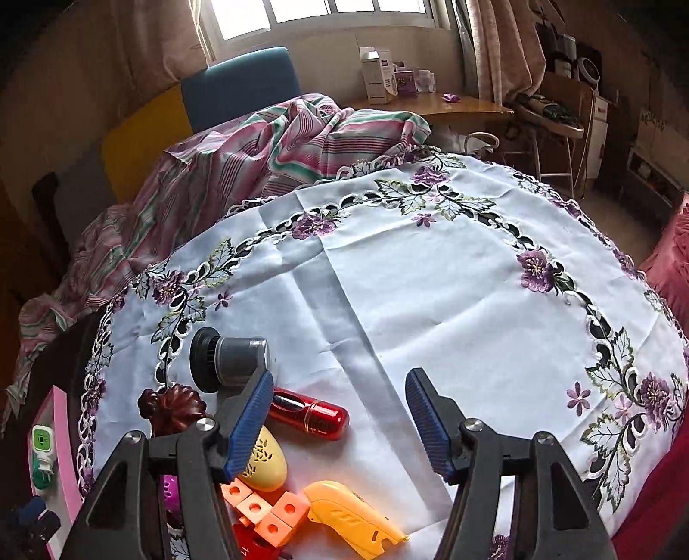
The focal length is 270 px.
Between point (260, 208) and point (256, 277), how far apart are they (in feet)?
0.519

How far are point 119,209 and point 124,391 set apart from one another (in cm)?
73.0

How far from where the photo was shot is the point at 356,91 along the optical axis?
898 mm

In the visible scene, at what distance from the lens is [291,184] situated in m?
0.420

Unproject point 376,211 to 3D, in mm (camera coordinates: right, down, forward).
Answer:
(51, -121, 340)

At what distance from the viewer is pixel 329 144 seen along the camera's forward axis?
16.16 inches

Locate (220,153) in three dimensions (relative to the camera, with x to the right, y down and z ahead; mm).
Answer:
(-226, -283, 413)

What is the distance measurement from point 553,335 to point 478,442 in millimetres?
194

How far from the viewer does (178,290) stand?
32.6 centimetres

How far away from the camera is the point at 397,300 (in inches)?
9.63

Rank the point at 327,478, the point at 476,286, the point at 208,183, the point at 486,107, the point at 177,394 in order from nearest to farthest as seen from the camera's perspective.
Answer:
1. the point at 327,478
2. the point at 177,394
3. the point at 476,286
4. the point at 208,183
5. the point at 486,107

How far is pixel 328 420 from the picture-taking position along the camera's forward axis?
16.7 cm

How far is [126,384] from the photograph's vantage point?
240 mm

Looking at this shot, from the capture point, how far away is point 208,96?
58.4 cm

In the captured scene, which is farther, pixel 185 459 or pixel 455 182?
pixel 455 182

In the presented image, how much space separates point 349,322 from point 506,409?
15.7 centimetres

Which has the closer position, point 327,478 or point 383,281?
point 327,478

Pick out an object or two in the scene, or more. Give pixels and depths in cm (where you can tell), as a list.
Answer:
- grey cylinder (233,360): 19.5 cm
- brown fluted mould (172,409): 17.5 cm
- red cylinder (310,416): 17.0 cm
- red cushion (672,259)
- white embroidered tablecloth (431,293): 24.2 cm
